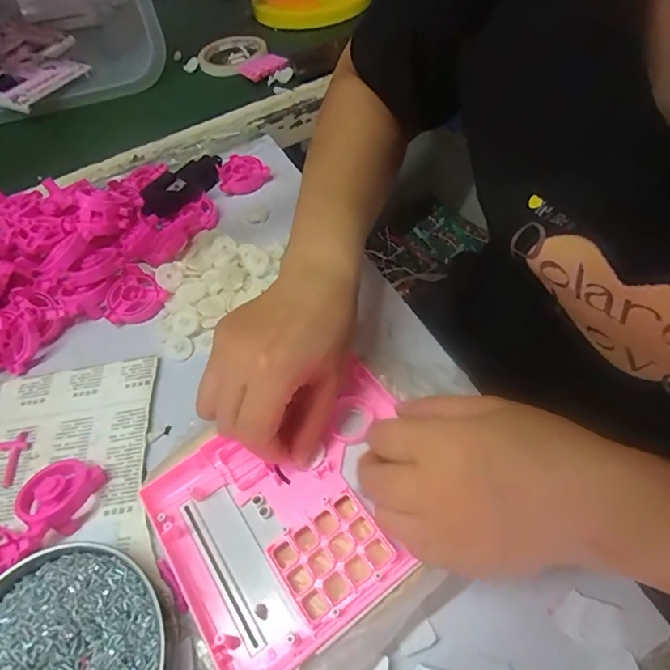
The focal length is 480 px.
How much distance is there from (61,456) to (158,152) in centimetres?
35.5

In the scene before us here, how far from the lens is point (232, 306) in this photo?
420 mm

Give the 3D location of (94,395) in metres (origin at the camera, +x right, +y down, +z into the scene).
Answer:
(-0.195, 0.048, 0.390)

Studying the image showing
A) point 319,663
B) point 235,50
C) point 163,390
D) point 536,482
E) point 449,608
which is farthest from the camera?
point 235,50

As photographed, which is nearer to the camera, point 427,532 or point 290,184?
point 427,532

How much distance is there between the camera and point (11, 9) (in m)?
0.779

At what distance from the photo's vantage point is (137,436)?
1.191 ft

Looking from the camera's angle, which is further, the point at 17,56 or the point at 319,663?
the point at 17,56

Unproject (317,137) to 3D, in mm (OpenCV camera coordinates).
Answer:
(-15, -164, 395)

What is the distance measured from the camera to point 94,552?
30.3 centimetres

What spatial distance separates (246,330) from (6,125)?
1.925 feet

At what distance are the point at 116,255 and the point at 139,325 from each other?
0.071 meters

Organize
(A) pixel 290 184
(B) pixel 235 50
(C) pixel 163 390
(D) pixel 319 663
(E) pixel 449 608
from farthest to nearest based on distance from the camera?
1. (B) pixel 235 50
2. (A) pixel 290 184
3. (C) pixel 163 390
4. (E) pixel 449 608
5. (D) pixel 319 663

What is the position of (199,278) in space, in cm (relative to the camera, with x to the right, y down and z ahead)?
(-12.2, -5.1, 43.2)

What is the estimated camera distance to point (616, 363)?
0.268m

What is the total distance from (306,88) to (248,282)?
12.25 inches

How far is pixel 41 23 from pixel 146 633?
928 mm

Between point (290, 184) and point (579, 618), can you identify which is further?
point (290, 184)

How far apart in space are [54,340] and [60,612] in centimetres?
23.2

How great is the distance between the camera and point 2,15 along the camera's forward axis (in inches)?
30.55

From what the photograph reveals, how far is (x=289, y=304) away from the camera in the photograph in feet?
0.922

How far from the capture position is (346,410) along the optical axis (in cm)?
32.6

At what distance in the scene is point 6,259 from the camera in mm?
455
